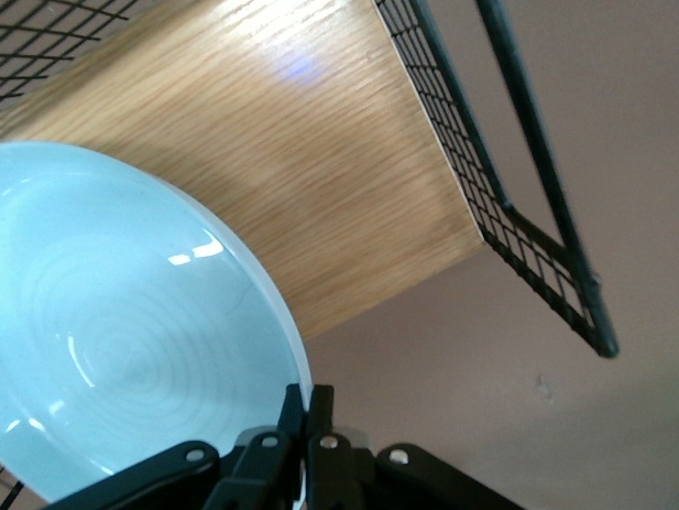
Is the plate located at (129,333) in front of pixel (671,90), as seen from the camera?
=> Yes.
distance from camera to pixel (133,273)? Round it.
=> 16 cm.
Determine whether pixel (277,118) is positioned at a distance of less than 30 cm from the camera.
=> Yes.
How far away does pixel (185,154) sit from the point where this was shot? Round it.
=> 17 cm.
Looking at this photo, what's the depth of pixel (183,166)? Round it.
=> 17 cm.
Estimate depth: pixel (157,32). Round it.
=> 15 cm.
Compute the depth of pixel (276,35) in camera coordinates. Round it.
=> 16 cm.
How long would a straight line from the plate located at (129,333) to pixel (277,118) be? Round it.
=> 11 cm.
